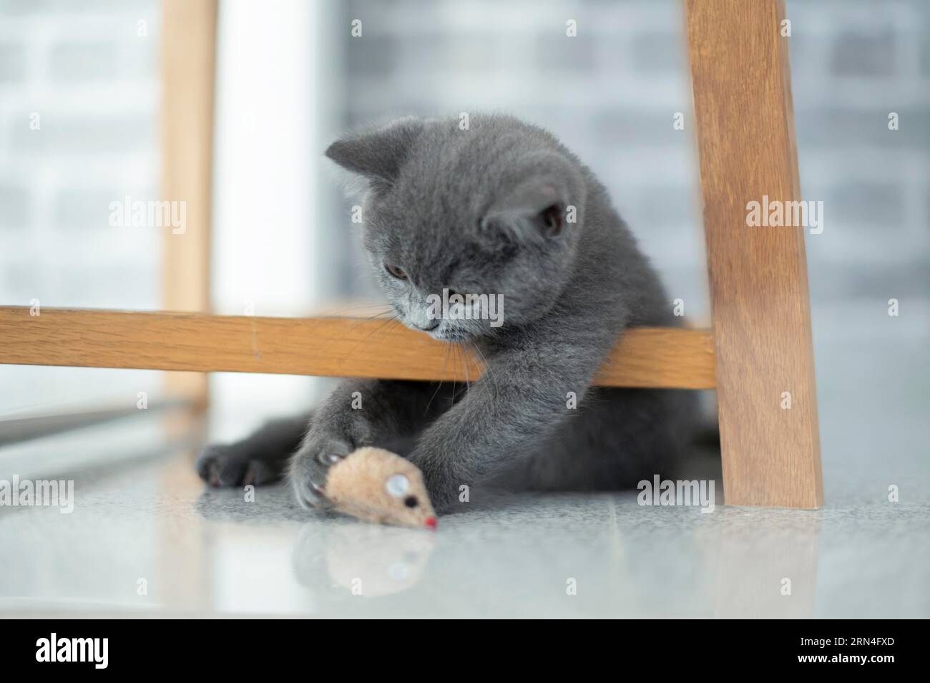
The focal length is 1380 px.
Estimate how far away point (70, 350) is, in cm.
57.0
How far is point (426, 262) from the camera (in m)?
0.525
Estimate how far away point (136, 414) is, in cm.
79.8
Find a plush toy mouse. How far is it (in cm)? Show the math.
Location: (380, 490)
Opposite edges: (329, 471), (436, 514)
Apparent size = √((436 − 329)² + (514 − 471)²) = 115 px
Physical size ≈ 4.3 cm
Depth = focal length × physical size / apparent size = 1380 × 4.3 / 115 = 51.6 cm
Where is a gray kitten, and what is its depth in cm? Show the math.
Location: (536, 350)
Opposite edges: (443, 506), (536, 127)
Apparent size = √((536 − 443)² + (506 − 127)²) = 390 px
Physical size ≈ 15.4 cm
Depth = focal length × physical size / apparent size = 1380 × 15.4 / 390 = 54.5 cm
